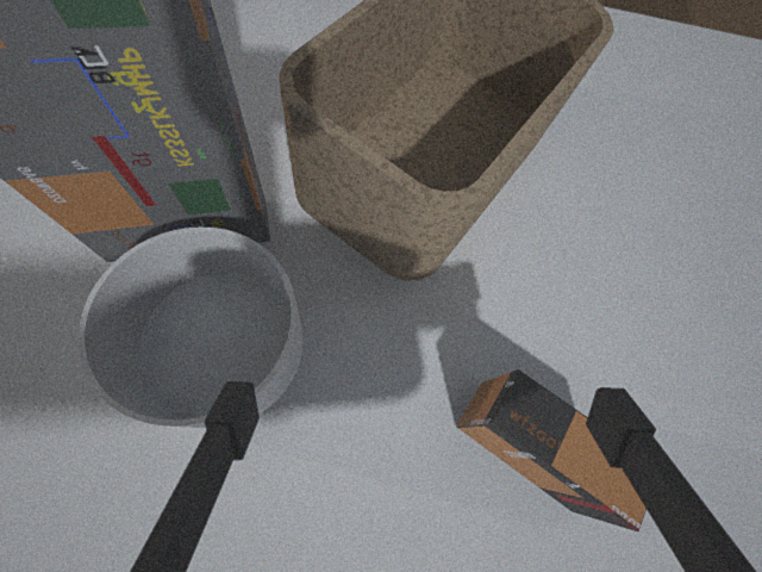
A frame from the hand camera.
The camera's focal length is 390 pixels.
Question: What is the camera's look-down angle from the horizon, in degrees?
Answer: 68

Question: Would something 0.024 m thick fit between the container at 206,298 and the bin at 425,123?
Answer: Yep

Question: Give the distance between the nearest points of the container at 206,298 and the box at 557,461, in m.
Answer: 0.071

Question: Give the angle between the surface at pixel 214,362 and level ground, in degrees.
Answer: 0

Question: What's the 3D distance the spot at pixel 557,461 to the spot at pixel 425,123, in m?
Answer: 0.177

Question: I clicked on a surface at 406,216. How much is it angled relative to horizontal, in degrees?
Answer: 90

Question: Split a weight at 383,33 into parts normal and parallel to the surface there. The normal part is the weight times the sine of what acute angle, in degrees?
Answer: 0

